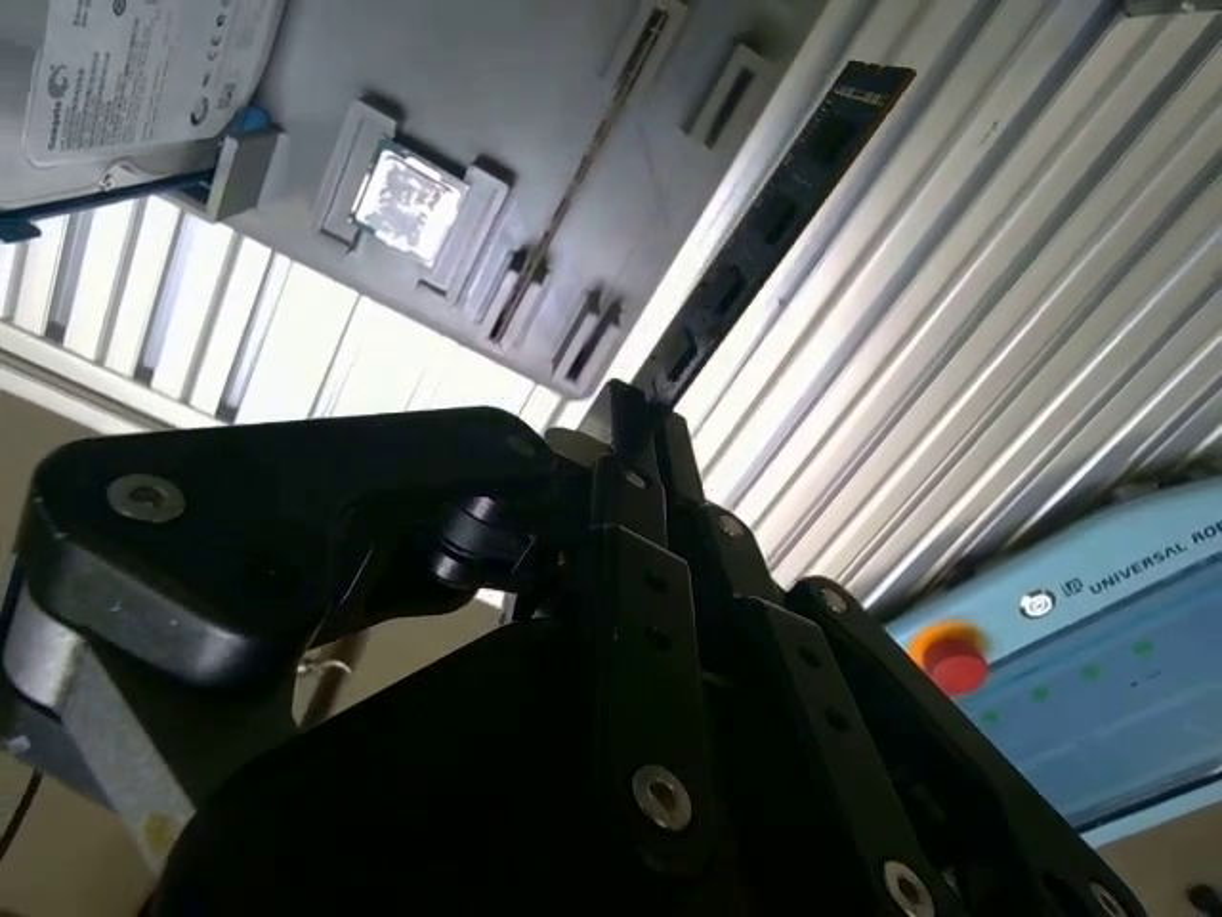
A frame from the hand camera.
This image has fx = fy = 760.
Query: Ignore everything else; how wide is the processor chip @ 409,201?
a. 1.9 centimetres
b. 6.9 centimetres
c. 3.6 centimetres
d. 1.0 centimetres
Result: c. 3.6 centimetres
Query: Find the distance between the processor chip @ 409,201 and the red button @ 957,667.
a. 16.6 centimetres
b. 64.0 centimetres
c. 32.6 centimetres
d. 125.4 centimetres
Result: c. 32.6 centimetres
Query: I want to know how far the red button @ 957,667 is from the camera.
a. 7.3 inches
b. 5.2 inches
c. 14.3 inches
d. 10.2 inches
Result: c. 14.3 inches
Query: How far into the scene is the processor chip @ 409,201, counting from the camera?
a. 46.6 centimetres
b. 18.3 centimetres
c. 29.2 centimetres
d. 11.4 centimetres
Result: c. 29.2 centimetres
